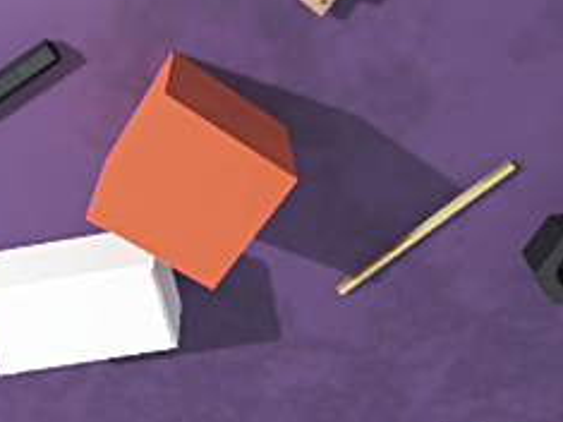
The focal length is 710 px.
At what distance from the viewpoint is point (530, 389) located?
0.874ft

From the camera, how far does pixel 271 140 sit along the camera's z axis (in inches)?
7.62

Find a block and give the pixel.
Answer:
(73, 303)

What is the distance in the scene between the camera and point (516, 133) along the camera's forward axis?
0.221m

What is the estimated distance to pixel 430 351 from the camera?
0.255 m

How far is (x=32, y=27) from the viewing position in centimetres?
19.7

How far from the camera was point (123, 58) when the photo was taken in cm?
20.2

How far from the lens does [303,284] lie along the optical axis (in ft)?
0.783

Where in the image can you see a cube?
(192,173)
